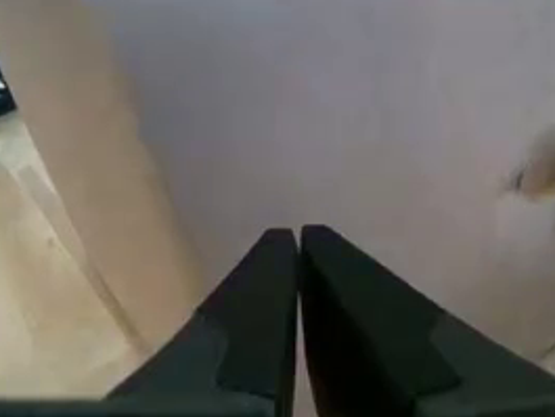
1. Which is further into the scene, the spot at pixel x=15, y=384 or the spot at pixel x=225, y=214?
The spot at pixel x=15, y=384 is farther.
2. Which is further into the scene, the spot at pixel x=329, y=183 or the spot at pixel x=422, y=239?
The spot at pixel x=422, y=239 is farther.
3. Which is further into the scene, the spot at pixel x=101, y=332 or the spot at pixel x=338, y=112?
The spot at pixel x=101, y=332 is farther.
4. I want to know how far the spot at pixel x=68, y=237 is from the camera. (Unit: cm)
About 47.7 cm.
5. What is the Euclidean distance between the spot at pixel x=225, y=214 and the spot at pixel x=68, y=237 in cm?
32.5 cm
6. I need the actual distance from the spot at pixel x=329, y=183 to the spot at pixel x=422, y=239, not the on-screen one. (Unit: cm)
Around 4.8 cm.
